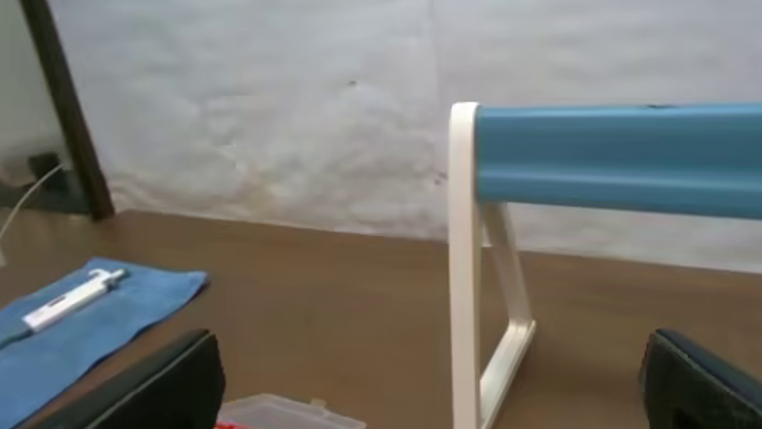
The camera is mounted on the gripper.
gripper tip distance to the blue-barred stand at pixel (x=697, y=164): 27.7 cm
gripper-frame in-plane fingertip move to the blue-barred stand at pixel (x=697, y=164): right: 16.4 cm, down: 6.8 cm
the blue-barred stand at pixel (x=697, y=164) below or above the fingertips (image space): above
